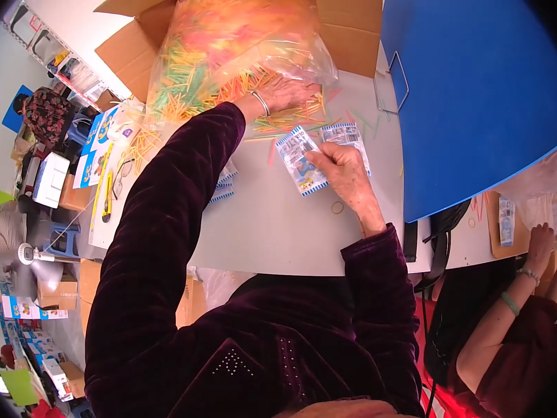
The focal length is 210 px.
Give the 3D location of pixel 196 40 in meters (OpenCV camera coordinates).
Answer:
(-0.197, -0.415, 0.374)

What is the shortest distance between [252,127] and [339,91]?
21.1cm

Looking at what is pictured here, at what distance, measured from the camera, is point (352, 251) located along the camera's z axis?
296 mm

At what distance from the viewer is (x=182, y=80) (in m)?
0.374

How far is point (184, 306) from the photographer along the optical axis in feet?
1.767

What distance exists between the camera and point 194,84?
38.5 cm

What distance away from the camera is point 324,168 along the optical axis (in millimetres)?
293

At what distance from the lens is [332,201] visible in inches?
14.13

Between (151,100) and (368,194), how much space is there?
515mm

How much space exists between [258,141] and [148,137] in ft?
1.038

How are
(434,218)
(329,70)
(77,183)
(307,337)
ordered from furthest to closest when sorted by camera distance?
1. (77,183)
2. (329,70)
3. (434,218)
4. (307,337)

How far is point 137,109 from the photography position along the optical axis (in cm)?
46.2

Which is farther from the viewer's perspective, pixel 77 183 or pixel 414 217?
pixel 77 183

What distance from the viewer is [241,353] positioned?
0.495ft

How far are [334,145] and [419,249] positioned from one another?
0.234m

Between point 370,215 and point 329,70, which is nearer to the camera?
point 370,215

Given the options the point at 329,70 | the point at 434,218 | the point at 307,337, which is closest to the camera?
the point at 307,337

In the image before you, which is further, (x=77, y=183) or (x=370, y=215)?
(x=77, y=183)

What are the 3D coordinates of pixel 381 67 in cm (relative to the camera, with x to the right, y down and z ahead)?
(26.5, -35.5, 40.8)

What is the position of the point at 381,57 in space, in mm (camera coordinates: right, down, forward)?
(281, -404, 417)

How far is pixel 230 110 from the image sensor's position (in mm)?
287

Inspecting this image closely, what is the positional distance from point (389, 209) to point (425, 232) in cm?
8.8

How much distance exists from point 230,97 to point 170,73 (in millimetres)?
163
